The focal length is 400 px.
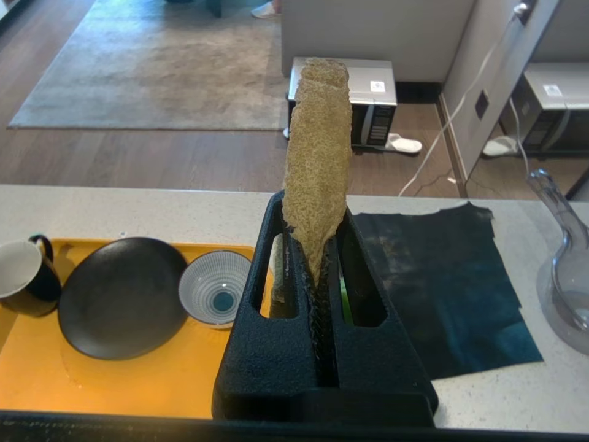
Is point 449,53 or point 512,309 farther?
point 449,53

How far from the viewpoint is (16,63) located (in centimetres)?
238.1

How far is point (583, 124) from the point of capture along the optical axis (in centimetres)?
194.9

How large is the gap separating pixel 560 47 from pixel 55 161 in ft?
8.252

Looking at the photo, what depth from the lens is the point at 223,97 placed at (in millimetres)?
2166

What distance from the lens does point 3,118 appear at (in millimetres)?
2056

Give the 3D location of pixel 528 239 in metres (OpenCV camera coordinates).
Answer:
(0.384, 0.031, 0.676)

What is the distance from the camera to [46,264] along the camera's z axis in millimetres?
540

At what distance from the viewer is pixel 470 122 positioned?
1.844 meters

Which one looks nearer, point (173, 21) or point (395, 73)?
point (395, 73)

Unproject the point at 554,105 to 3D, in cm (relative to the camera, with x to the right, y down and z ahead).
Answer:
(118.6, -53.0, 188.5)

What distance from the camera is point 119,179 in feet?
5.866

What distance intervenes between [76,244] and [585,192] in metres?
1.204

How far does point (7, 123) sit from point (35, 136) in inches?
9.10

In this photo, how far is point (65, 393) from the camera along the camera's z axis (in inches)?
19.99

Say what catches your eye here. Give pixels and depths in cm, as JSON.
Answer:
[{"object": "bread", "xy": [318, 153], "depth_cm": 10.9}]

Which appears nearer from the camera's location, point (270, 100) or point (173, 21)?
point (270, 100)

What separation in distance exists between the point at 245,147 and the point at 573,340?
1606mm
